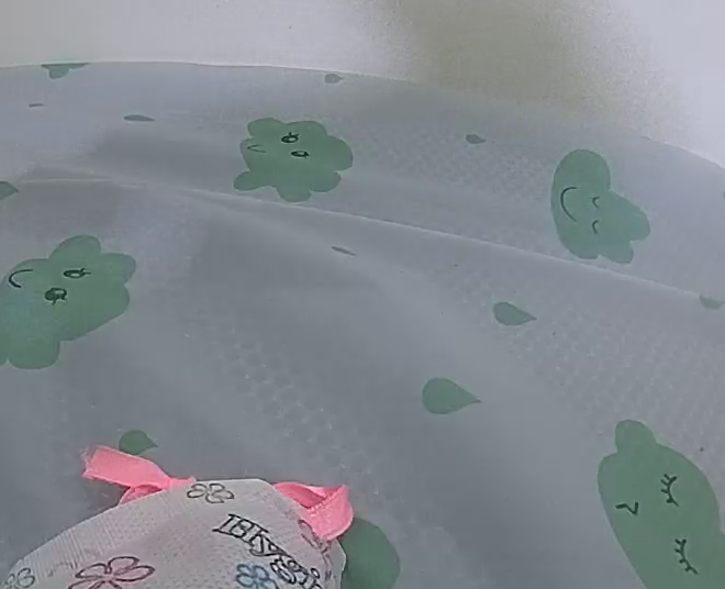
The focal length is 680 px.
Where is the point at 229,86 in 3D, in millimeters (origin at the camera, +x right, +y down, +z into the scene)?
(-59, -103, 313)

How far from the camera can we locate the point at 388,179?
0.845 ft

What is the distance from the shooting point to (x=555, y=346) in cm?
19.2

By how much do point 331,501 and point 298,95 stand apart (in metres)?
0.222

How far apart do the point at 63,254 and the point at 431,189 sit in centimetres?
13.4

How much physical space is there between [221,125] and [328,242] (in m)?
0.099

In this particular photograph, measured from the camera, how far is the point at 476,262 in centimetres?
22.1

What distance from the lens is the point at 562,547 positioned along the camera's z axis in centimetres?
13.6

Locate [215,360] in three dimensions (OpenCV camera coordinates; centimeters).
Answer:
(-3.7, 1.7, 16.9)

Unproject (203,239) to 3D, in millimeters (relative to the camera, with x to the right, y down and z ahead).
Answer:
(-50, -19, 213)

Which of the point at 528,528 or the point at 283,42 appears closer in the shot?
the point at 528,528

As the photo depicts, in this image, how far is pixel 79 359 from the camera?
0.164 m

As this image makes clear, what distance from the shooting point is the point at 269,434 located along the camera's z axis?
0.151 m

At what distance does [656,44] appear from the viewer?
0.931 ft

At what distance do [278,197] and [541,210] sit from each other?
9.9cm

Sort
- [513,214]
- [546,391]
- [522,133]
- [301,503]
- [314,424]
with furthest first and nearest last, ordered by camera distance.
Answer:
1. [522,133]
2. [513,214]
3. [546,391]
4. [314,424]
5. [301,503]

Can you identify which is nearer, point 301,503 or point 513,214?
point 301,503

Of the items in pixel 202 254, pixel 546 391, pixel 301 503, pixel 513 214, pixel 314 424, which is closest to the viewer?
pixel 301 503

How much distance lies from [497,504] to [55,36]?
1.071 feet

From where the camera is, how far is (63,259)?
0.198 m

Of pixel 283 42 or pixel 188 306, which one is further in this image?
pixel 283 42

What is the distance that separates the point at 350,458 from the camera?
0.149m

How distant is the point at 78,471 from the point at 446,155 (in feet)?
0.650
